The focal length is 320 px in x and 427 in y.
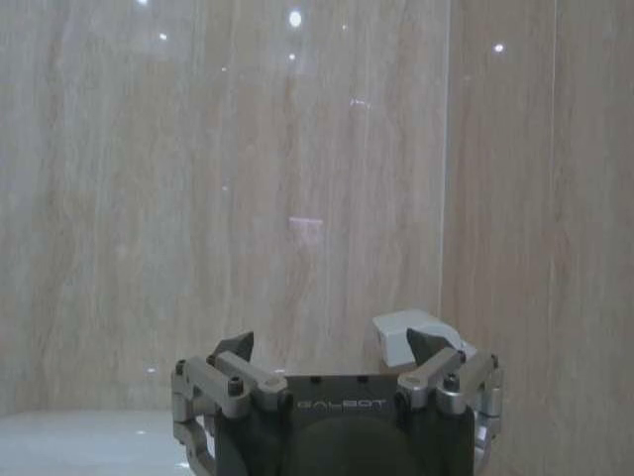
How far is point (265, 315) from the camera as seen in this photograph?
0.57 m

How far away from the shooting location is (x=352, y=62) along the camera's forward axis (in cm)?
61.7

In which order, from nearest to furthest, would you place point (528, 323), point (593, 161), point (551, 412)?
point (593, 161) → point (551, 412) → point (528, 323)

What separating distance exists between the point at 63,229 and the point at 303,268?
0.42m

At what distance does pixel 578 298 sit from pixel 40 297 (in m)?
0.78

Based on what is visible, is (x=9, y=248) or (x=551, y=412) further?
(x=9, y=248)

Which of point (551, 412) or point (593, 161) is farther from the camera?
point (551, 412)

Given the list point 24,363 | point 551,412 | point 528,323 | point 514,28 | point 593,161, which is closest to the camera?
point 593,161

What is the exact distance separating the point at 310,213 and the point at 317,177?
0.05 meters

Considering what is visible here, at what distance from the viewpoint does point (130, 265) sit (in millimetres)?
560

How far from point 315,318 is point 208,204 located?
0.808ft

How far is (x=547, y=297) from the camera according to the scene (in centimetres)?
38.6

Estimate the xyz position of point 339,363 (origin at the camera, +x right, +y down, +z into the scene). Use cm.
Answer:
(3.6, 16.3, 57.4)

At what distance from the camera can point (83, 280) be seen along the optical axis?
0.55 m

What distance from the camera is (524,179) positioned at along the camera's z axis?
1.407ft

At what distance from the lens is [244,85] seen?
1.949ft

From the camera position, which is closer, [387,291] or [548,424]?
[548,424]

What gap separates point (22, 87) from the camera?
551 millimetres

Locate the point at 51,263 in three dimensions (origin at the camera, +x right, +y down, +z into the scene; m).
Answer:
(-0.456, 0.028, 0.543)

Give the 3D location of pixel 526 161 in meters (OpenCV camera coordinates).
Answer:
(0.277, -0.081, 0.425)

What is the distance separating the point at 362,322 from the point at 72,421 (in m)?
0.45

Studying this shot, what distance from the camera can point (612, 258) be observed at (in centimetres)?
30.7

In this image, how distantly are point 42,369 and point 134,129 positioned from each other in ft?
1.11
